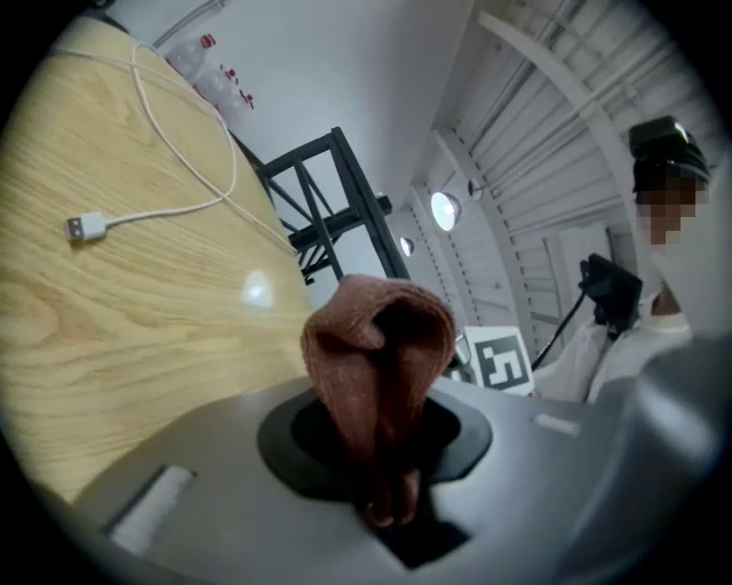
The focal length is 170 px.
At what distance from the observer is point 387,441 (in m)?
0.061

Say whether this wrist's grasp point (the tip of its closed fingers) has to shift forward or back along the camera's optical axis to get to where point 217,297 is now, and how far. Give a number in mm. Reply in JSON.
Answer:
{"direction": "forward", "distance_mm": 25}

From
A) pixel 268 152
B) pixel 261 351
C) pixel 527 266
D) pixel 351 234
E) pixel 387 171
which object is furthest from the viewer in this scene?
pixel 351 234

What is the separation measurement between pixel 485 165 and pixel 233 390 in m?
2.760

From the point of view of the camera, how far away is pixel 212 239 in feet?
0.479

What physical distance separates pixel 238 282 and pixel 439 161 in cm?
336.3

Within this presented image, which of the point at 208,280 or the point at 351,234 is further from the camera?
the point at 351,234

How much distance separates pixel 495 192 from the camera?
1759 mm

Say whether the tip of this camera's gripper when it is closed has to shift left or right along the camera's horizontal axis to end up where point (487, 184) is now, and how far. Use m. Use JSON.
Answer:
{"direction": "right", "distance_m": 1.572}

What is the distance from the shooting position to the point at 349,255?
137.46 inches

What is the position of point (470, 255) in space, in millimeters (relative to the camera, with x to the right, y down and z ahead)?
(1929, -575, 2939)

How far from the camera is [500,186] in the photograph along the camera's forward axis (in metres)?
1.639

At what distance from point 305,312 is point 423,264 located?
408.7 cm

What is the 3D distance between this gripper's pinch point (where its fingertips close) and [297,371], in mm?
157

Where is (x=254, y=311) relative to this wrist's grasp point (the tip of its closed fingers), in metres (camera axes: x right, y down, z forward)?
(-0.138, -0.024, 0.071)

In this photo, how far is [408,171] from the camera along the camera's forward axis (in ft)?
9.186

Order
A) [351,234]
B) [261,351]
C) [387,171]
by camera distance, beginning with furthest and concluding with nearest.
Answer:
[351,234], [387,171], [261,351]

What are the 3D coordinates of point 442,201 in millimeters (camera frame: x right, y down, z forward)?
(835, -941, 1739)

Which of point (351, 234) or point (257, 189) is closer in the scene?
point (257, 189)

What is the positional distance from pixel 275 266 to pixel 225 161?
7.58 inches

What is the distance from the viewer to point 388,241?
59.1cm

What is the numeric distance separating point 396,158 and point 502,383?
305.6cm

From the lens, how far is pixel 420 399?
0.061 meters

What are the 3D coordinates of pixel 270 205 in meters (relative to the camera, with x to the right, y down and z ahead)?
(-0.205, -0.173, 0.325)

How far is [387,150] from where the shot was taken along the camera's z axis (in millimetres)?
2107

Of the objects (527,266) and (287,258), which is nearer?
(287,258)

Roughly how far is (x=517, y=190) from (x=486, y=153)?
0.599m
